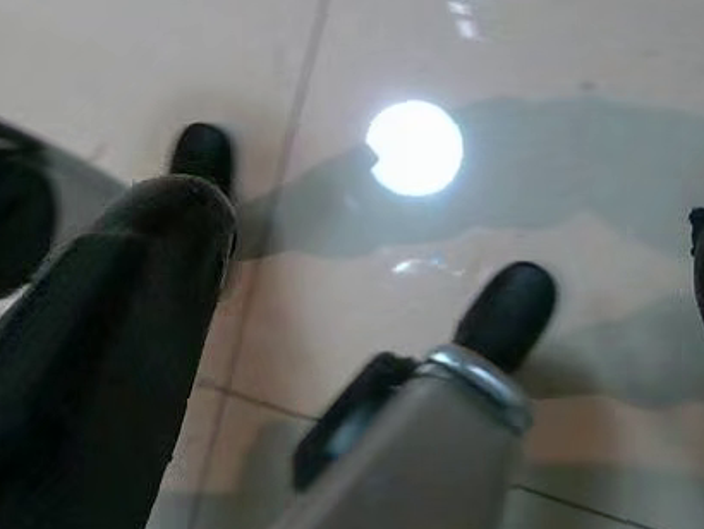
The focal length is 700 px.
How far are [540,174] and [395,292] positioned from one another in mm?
176

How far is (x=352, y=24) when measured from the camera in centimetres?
65.9

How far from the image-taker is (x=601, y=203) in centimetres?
61.5

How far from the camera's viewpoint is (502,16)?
2.034ft

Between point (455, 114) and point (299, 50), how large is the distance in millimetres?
169

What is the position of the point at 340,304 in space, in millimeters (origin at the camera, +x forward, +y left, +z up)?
(677, 10, -37)

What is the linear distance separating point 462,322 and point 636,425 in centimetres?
17.9

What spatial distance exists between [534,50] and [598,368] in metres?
0.30

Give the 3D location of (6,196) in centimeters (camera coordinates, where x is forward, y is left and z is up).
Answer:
(39.1, 18.8, 3.8)

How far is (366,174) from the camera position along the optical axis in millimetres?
666

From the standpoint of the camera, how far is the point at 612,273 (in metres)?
0.62

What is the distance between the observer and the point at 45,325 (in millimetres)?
67

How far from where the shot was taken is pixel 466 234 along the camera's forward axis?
647mm

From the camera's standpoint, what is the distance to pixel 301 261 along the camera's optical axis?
68.5 centimetres

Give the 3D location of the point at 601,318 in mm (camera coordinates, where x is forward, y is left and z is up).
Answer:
(622, -227, -49)

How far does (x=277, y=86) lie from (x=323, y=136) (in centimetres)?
7.0

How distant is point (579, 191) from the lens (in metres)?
0.62
